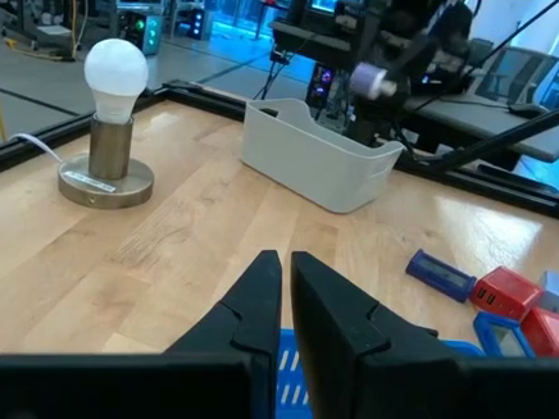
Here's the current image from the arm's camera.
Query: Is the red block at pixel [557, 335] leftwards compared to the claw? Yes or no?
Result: No.
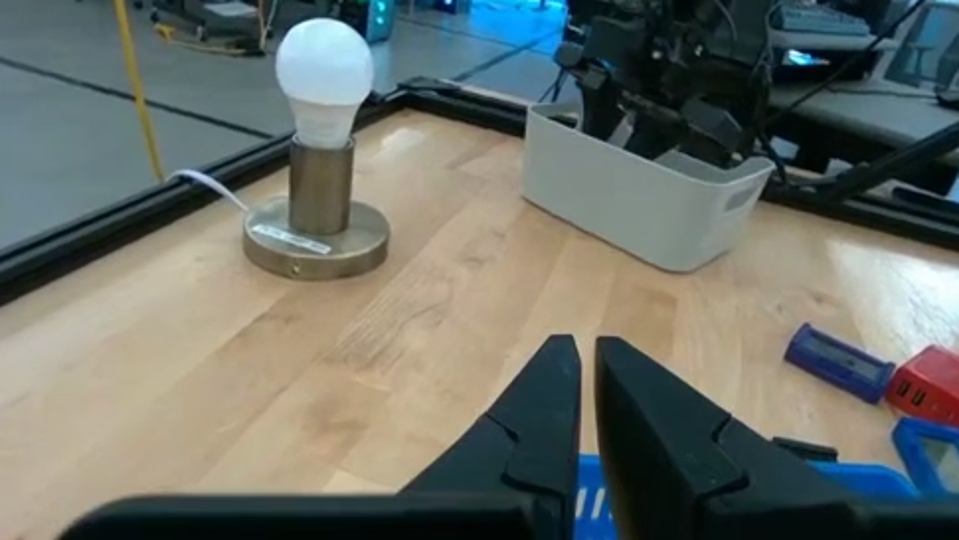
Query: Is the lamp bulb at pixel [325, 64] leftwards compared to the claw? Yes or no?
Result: Yes.
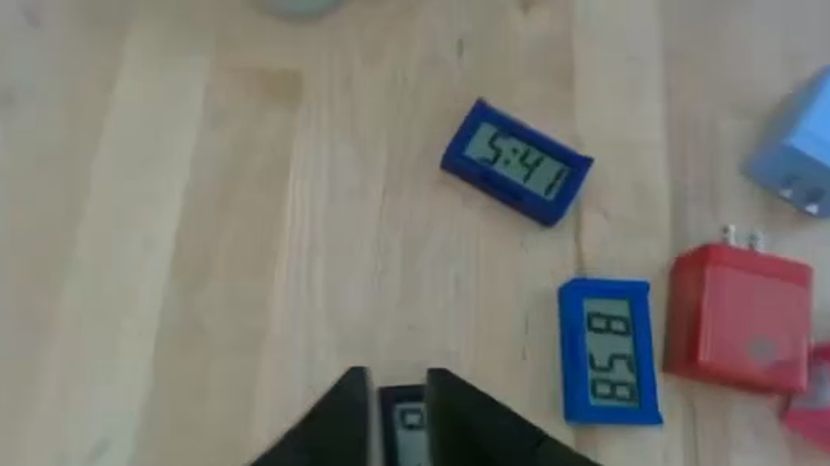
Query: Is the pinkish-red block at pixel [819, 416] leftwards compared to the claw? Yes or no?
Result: No.
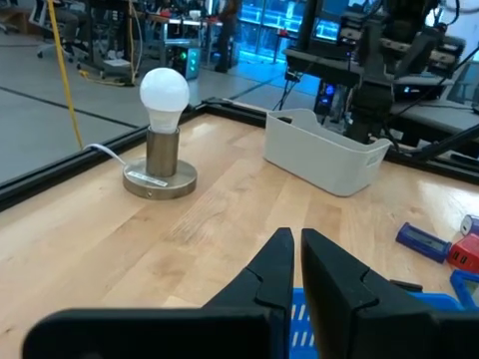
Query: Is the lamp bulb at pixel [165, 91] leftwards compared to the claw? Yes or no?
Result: Yes.
